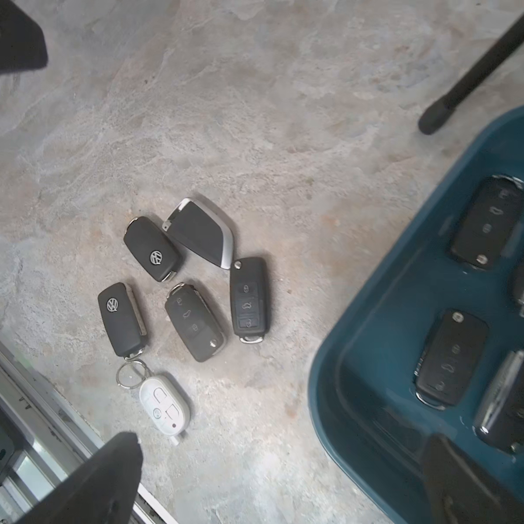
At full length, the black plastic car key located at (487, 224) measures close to 68 millimeters.
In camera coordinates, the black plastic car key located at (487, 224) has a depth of 216 millimeters.
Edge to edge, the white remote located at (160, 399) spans 32 millimeters.
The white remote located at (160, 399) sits 266 millimeters from the camera.
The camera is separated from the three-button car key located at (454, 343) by 213 millimeters.
